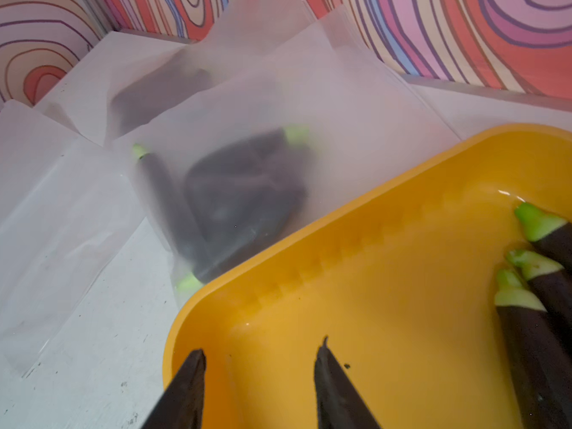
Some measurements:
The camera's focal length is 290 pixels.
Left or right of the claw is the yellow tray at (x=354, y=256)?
right
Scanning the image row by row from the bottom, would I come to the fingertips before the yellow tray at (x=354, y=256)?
yes
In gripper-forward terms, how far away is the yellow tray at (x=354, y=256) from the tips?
about 6.4 inches
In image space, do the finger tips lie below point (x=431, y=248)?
yes
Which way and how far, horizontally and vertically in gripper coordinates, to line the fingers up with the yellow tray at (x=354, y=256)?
3.4 inches right, then 3.1 inches down
